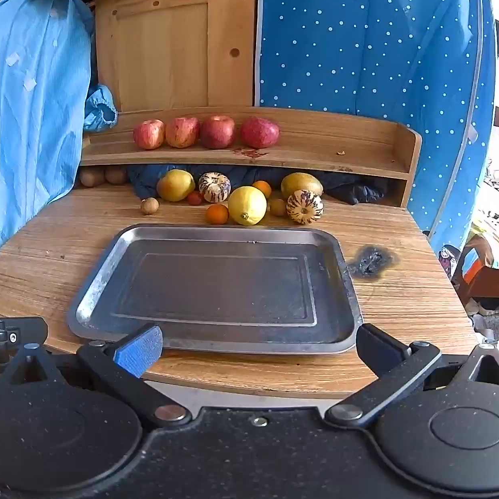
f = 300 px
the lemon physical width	2.2 inches.
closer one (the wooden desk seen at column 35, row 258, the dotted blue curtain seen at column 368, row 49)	The wooden desk.
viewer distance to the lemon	16.2 inches.
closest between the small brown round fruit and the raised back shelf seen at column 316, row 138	The small brown round fruit.
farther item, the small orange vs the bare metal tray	The small orange.
